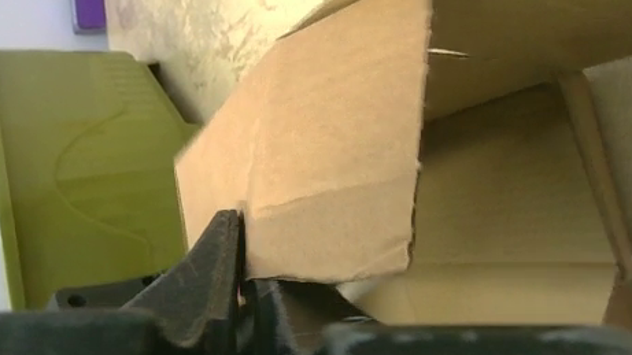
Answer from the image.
In the left-right direction, the paper box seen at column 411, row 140 is displaced from the claw by 0.03 m to the right.
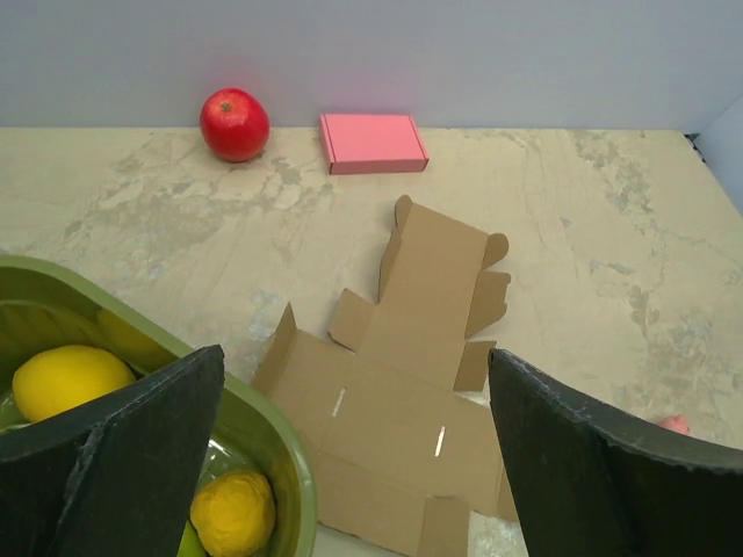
In the left-right direction, the cardboard seen at column 406, row 453 is displaced from the claw by 0.03 m to the right.
